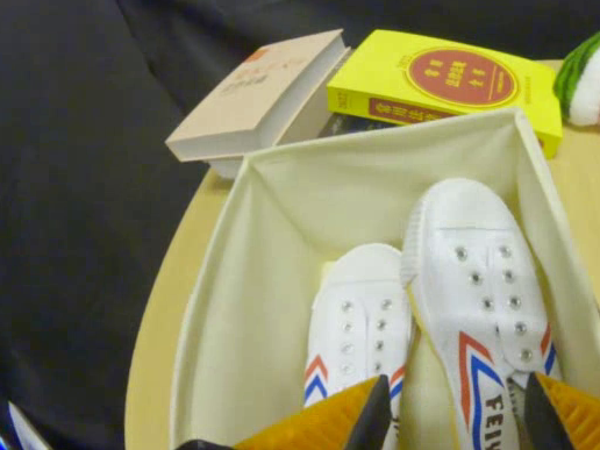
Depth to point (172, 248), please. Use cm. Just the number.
55.9
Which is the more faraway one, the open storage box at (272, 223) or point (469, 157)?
open storage box at (272, 223)
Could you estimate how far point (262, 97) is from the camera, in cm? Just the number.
41.9
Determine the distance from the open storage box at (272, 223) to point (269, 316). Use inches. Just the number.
2.9
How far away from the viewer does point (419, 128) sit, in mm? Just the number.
201
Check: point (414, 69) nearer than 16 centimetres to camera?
No.
